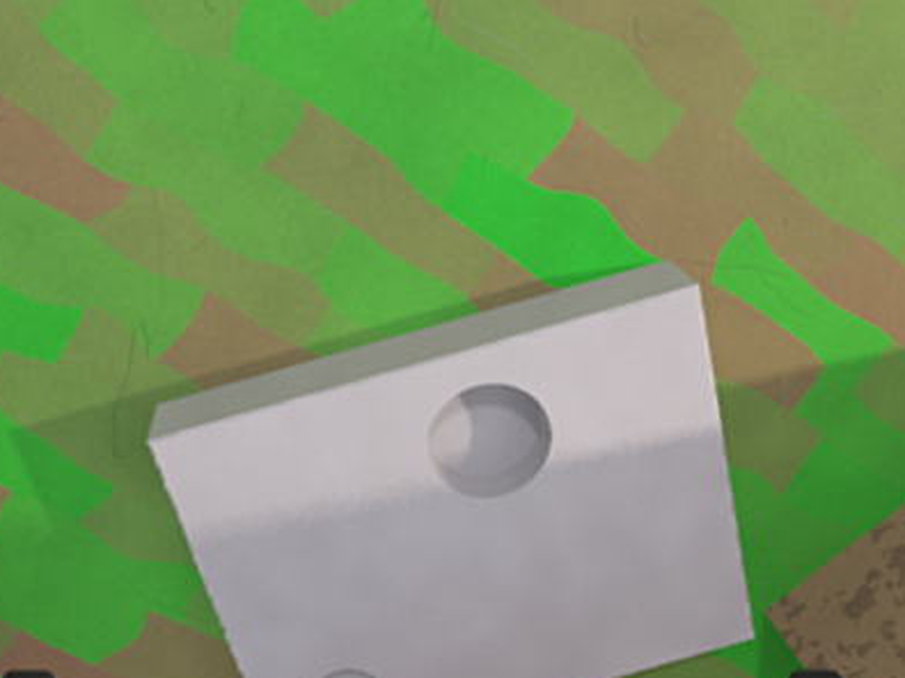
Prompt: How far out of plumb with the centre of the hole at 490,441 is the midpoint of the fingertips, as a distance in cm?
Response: About 2.9 cm

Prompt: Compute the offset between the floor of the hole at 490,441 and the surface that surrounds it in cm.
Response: About 0.8 cm

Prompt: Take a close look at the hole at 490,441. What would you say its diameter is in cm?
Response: About 2.0 cm

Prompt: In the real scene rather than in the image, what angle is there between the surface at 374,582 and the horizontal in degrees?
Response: About 0°

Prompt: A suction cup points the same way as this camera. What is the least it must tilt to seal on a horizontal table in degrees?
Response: About 21°

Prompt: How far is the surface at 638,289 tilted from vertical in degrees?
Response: About 1°

